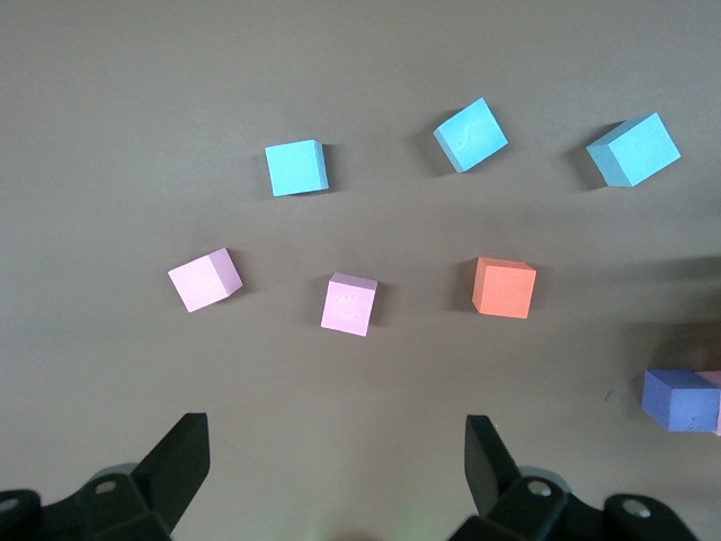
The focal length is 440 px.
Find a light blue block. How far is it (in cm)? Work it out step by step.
Location: (637, 149)
Edge pixels: (619, 125), (648, 177)
Span in the image = sqrt((648 - 619)^2 + (177 - 125)^2) = 60 px
True span ≈ 7.2 cm
Depth = focal length * true span / span in the image = 440 * 7.2 / 60 = 52.8 cm
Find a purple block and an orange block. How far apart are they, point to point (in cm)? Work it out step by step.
Purple block: pixel (679, 399), depth ≈ 55.2 cm
Orange block: pixel (504, 282), depth ≈ 53.4 cm
Gap in the image plane ≈ 27.6 cm
Depth gap = 55.2 - 53.4 = 1.8 cm
Distance = sqrt(gap in the image plane^2 + depth gap^2) = sqrt(27.6^2 + 1.8^2) = 27.7 cm
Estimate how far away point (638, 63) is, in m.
0.528
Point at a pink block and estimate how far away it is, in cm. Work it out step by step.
Location: (206, 281)
Edge pixels: (179, 293), (234, 267)
Span in the image = sqrt((234 - 179)^2 + (293 - 267)^2) = 61 px
True span ≈ 7.9 cm
Depth = focal length * true span / span in the image = 440 * 7.9 / 61 = 57.0 cm
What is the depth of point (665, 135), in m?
0.486
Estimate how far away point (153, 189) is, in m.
0.602
